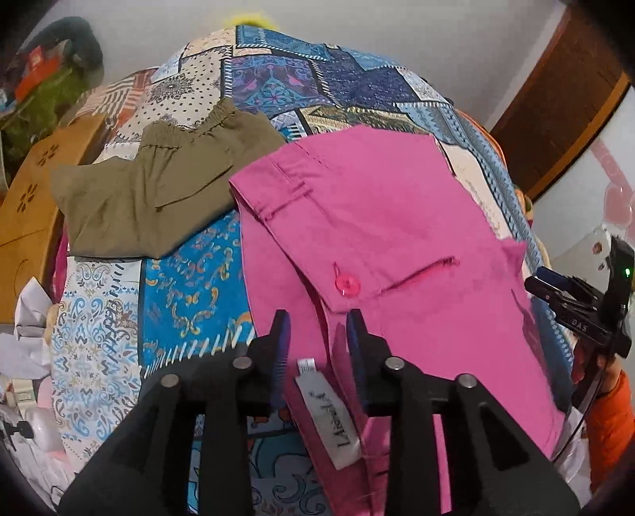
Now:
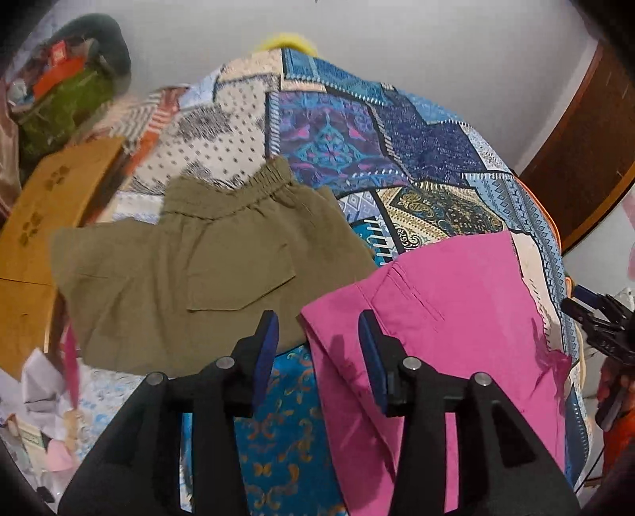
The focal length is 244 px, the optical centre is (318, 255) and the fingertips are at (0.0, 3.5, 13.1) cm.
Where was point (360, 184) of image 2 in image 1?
[288, 108]
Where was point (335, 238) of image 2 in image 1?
[263, 139]
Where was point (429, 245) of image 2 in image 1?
[334, 131]
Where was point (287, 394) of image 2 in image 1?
[218, 237]
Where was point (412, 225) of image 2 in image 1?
[324, 123]
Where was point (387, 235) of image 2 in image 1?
[302, 131]
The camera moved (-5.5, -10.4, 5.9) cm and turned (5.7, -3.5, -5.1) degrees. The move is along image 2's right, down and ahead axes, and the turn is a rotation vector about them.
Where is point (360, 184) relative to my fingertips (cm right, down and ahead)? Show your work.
Same point in image 1: (288, 108)
Lens distortion: too large to triangulate
Depth by eye ≈ 27.3 cm
Right of the camera ≈ 4.9 cm
Down from the camera ≈ -8.2 cm
Offset = (right, down, depth) - fingertips = (4.9, -8.2, 27.3) - (0.0, 3.5, 13.1) = (4.9, -11.7, 14.2) cm
Would the fingertips close on that exact spot? no
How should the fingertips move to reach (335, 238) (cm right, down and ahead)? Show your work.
Same point in image 1: (263, 139)
Lens distortion: too large to triangulate
Depth by eye ≈ 20.9 cm
Right of the camera = (x - centre x) × depth / focal length = (335 - 318) × 20.9 / 244 = 1.5 cm
Down from the camera = (y - centre y) × depth / focal length = (238 - 255) × 20.9 / 244 = -1.5 cm
Offset = (right, down, depth) - fingertips = (1.5, -1.5, 20.9) - (0.0, 3.5, 13.1) = (1.5, -5.0, 7.8) cm
Would the fingertips close on that exact spot? no
